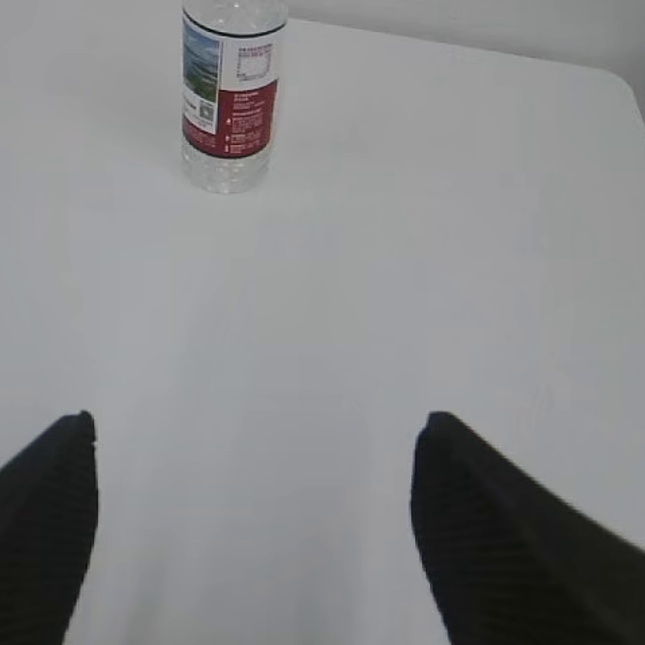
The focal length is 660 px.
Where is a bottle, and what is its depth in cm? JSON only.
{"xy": [233, 36], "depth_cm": 37.0}
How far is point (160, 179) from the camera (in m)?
0.473
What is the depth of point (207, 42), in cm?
37.7
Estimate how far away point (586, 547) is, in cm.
7.6
